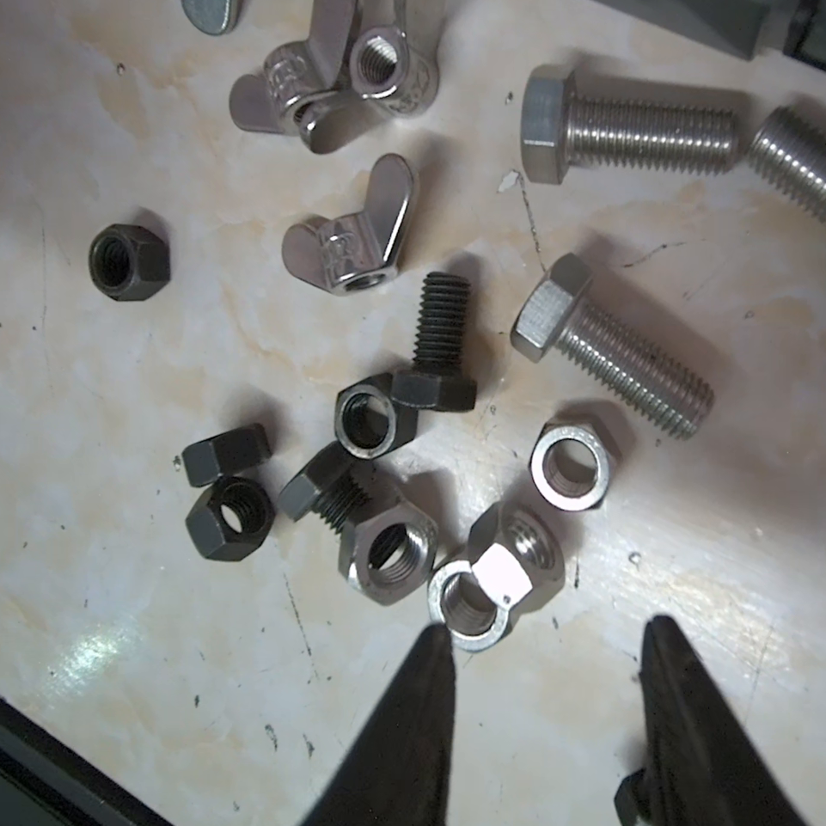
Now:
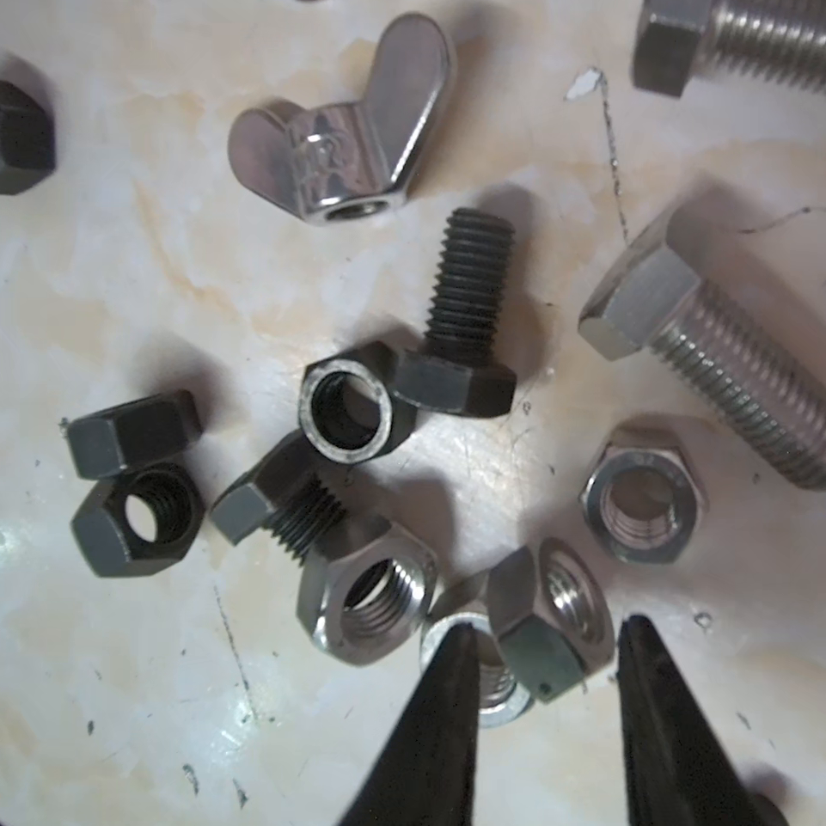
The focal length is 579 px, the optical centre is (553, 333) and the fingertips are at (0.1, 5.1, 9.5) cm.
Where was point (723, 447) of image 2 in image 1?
[630, 421]
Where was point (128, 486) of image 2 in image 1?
[222, 493]
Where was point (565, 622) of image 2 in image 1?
[526, 559]
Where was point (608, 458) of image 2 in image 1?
[544, 435]
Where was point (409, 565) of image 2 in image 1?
[416, 528]
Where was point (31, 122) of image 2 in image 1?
[156, 250]
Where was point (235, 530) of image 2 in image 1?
[294, 511]
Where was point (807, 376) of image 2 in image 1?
[666, 358]
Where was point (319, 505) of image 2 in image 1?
[351, 493]
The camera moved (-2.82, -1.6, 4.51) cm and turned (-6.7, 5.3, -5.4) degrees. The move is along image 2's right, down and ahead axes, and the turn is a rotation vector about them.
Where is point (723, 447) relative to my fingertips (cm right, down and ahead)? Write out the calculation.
Same point in image 1: (630, 421)
Lens distortion: small
Without the rotation = (630, 421) rotated by (6.7, -5.3, 5.4) degrees = (570, 356)
Parallax in x = 570 - 723 = -153 px
Pixels from centre = 570 - 553 = 17 px
Depth = (focal length * move right - pixels from centre * move ahead) / parallax = (579 * (-2.82) - 17 * 4.51) / (-153) = (-1632.78 - 76.67) / (-153) = -1709.45 / (-153) = 11.2 cm
Right of the camera = (x - centre x) * depth / focal length = (723 - 553) * 11.2 / 579 = 3.3 cm
Down from the camera = (y - centre y) * depth / focal length = (447 - 333) * 11.2 / 579 = 2.2 cm
Offset = (right, down, depth) - fingertips = (3.3, 2.2, 11.2) - (0.1, 5.1, 9.5) = (3.2, -2.9, 1.7) cm
Between the fingers? no
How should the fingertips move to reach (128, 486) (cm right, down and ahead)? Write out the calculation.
Same point in image 1: (222, 493)
Lens distortion: small
Without the rotation = (222, 493) rotated by (6.7, -5.3, 5.4) degrees = (144, 394)
Parallax in y = 394 - 486 = -92 px
Pixels from centre = 394 - 333 = 61 px
Depth = (focal length * move down - pixels from centre * move ahead) / parallax = (579 * (-1.6) - 61 * 4.51) / (-92) = (-926.4 - 275.11) / (-92) = -1201.51 / (-92) = 13.1 cm
Right of the camera ~ -9.6 cm
Down from the camera ~ 3.2 cm
Offset = (right, down, depth) - fingertips = (-9.6, 3.2, 13.1) - (0.1, 5.1, 9.5) = (-9.7, -1.9, 3.6) cm
Between the fingers? no
